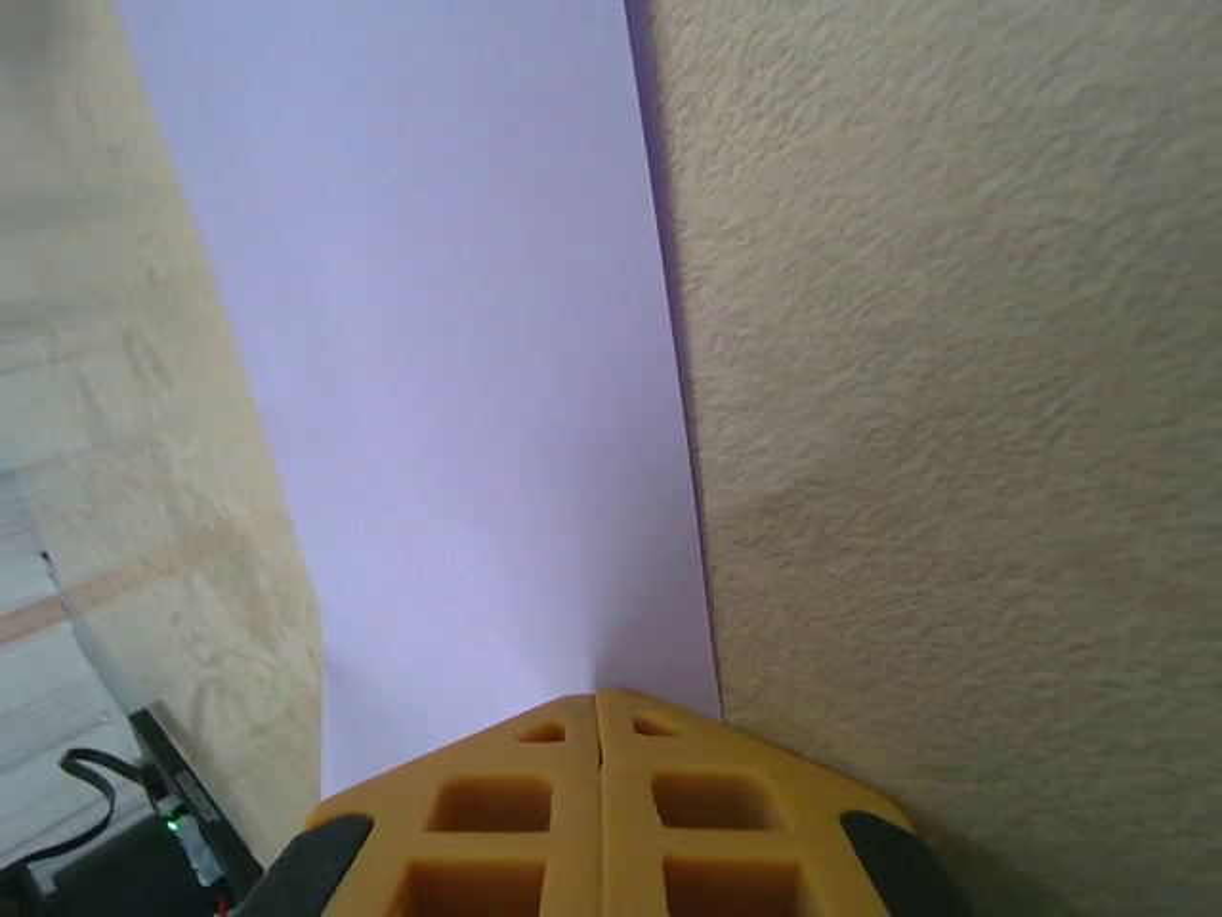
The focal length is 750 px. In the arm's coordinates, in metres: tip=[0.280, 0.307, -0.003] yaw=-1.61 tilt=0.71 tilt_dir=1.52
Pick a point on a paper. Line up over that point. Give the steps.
Paper: at (413, 176)
Spot straight below the gripper: (612, 725)
Offset right in the image ~ -0.026 m
Offset up in the image ~ 0.063 m
Image right, in the arm's axes = (cos(yaw), sin(yaw)) = (cos(-1.61), sin(-1.61)) = (-0.039, -0.999)
Image up, in the arm's axes = (-sin(yaw), cos(yaw)) = (0.999, -0.039)
Move = offset right * image right + offset up * image up = -0.026 * (-0.039, -0.999) + 0.063 * (0.999, -0.039) = (0.064, 0.024) m
Goal = tip + move = (0.280, 0.307) + (0.064, 0.024) = (0.344, 0.331) m
Distance to move = sqrt(0.064**2 + 0.024**2) = 0.068 m
Already lined up (within 0.02 m)? 0.068 >= 0.02, so no
